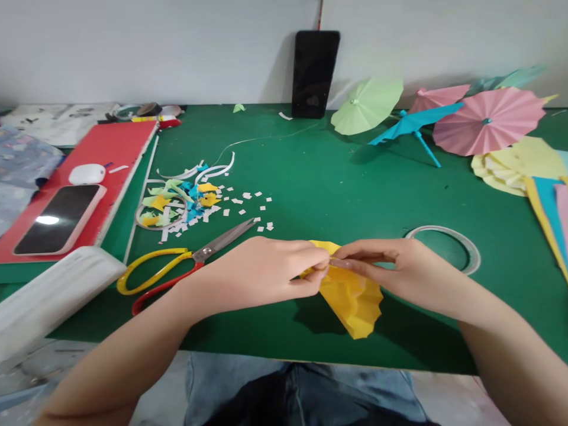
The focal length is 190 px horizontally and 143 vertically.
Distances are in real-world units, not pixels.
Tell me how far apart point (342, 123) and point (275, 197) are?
259 millimetres

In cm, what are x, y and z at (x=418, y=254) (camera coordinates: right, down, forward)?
(10.4, 4.4, 14.7)

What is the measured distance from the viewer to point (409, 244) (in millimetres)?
154

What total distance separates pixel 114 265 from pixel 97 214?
12.5 centimetres

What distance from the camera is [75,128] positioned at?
0.42 metres

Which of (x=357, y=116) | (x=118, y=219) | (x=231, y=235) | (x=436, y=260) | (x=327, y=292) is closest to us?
(x=436, y=260)

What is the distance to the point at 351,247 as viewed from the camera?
182mm

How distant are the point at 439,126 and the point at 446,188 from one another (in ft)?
0.53

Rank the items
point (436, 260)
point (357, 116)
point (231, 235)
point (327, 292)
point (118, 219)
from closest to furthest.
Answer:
1. point (436, 260)
2. point (327, 292)
3. point (231, 235)
4. point (118, 219)
5. point (357, 116)

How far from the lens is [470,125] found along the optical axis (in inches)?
12.43

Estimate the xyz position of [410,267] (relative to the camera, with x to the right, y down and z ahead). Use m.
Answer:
(0.100, 0.057, 0.149)

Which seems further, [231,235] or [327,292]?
[231,235]

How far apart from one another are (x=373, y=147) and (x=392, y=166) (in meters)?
0.07

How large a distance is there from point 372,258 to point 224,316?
0.624 ft

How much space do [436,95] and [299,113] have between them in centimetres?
25.0

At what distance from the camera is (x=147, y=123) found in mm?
411

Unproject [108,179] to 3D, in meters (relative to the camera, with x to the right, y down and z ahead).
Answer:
(-0.308, -0.079, 0.325)

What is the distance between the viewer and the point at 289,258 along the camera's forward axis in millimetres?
142

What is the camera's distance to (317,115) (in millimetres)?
415

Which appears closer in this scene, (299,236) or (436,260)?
(436,260)

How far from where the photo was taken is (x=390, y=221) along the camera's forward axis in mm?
279

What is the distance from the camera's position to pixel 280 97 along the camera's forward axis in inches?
17.43

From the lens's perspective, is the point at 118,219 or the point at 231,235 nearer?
the point at 231,235
